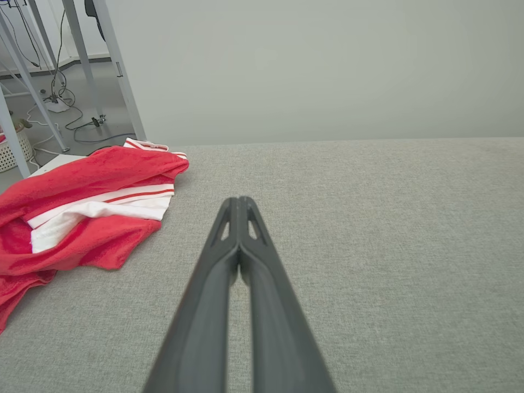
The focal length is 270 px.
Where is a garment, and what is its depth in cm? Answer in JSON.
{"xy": [69, 220], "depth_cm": 26.2}
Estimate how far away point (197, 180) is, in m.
0.368
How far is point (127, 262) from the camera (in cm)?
27.2
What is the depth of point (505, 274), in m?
0.219
